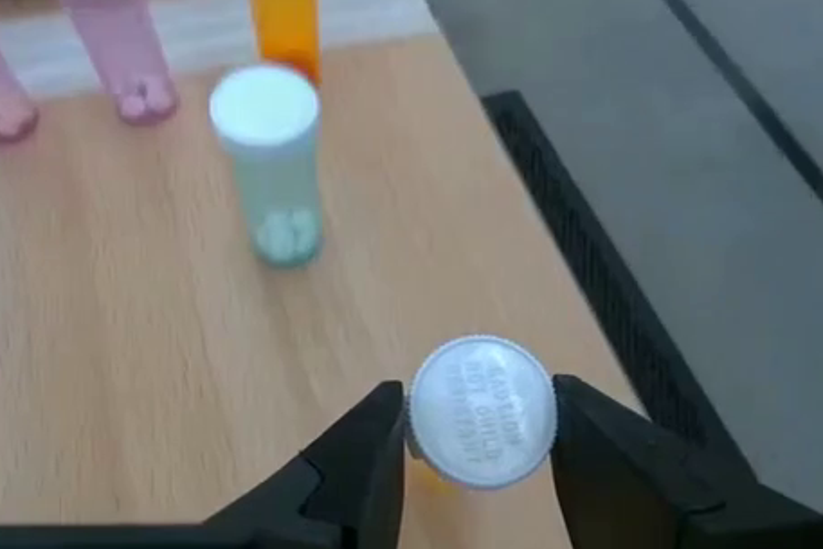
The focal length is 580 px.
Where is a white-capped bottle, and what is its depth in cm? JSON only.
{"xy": [479, 413], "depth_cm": 9.8}
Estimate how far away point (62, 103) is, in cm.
21.0
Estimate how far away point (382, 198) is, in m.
0.207
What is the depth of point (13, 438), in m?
0.159
